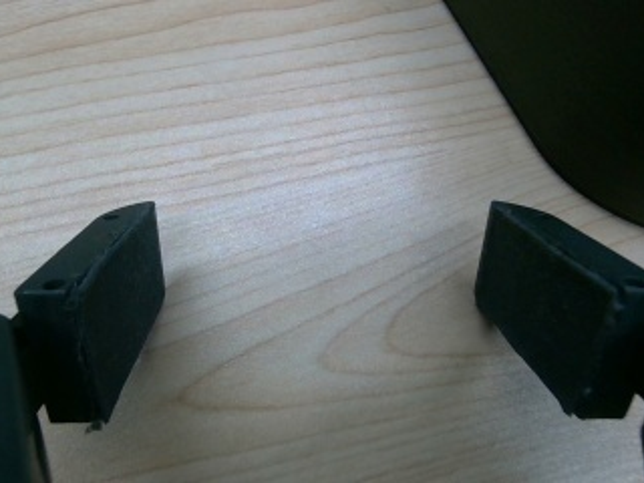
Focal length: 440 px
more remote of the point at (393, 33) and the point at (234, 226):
point at (393, 33)
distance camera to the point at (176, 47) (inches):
5.2
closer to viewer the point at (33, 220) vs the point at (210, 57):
point at (33, 220)
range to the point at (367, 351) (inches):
3.8
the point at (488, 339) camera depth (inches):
4.0
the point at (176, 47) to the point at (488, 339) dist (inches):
4.7
